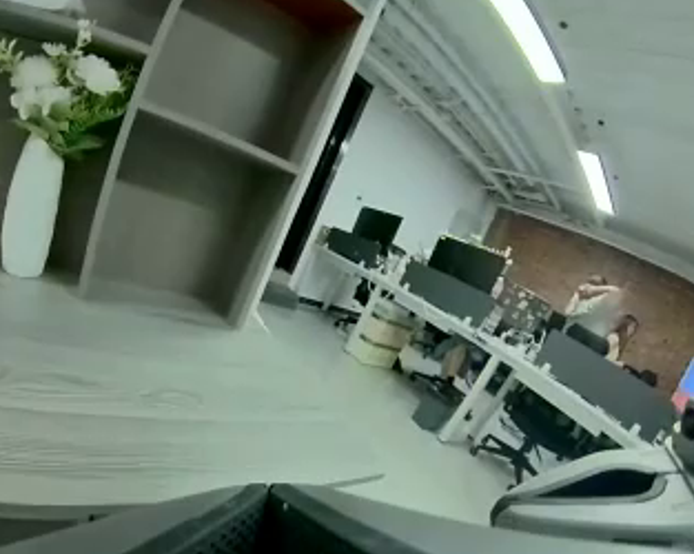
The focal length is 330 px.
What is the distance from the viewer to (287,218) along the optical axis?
513mm

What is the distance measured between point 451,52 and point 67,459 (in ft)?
11.261

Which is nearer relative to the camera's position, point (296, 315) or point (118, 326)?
point (118, 326)

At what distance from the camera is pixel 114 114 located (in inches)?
12.99

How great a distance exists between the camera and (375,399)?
239.7cm

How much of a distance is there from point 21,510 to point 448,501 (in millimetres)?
1994

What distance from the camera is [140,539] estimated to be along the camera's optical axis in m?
0.048

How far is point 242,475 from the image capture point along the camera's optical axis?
231 millimetres

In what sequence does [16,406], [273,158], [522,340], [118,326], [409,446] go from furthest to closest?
[522,340], [409,446], [273,158], [118,326], [16,406]

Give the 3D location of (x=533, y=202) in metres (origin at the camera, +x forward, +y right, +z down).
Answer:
(5.366, 3.026, -1.235)

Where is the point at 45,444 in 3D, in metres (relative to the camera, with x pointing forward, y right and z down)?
(0.151, -0.202, 0.111)

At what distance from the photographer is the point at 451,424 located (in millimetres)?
2205

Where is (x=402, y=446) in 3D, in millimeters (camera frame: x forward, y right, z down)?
(1932, 375, 1027)

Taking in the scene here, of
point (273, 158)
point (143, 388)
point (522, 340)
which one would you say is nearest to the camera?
point (143, 388)

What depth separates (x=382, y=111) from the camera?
3852mm

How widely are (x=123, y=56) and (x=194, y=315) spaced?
37.9 cm

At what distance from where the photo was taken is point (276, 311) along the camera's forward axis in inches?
129.21

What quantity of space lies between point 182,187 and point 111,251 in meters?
0.158

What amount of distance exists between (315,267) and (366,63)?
7.312ft

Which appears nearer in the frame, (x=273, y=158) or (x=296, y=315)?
(x=273, y=158)

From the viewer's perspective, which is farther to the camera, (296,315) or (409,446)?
(296,315)

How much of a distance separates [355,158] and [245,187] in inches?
138.04

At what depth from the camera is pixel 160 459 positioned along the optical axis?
7.91 inches
